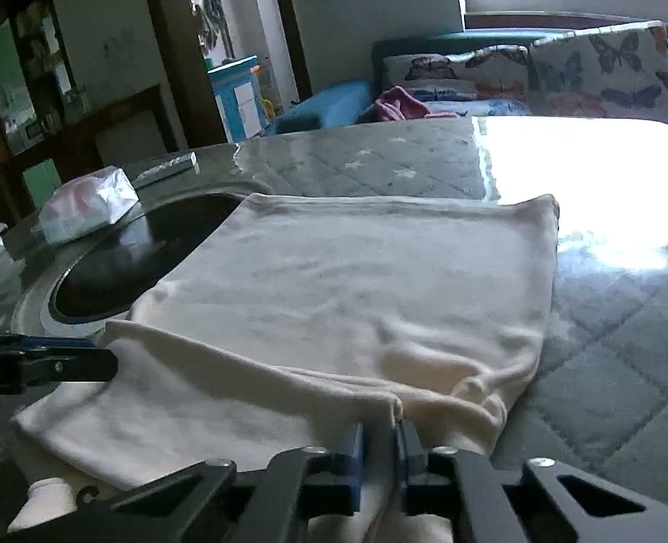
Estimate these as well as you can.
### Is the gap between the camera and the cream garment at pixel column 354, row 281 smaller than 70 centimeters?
yes

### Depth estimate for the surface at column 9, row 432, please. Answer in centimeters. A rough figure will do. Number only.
24

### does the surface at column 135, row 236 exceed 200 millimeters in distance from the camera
yes

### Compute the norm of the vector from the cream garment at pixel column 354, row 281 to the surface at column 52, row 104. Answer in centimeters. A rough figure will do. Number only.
357

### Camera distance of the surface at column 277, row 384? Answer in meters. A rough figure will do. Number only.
0.18

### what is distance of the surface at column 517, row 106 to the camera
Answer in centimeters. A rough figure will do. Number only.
154

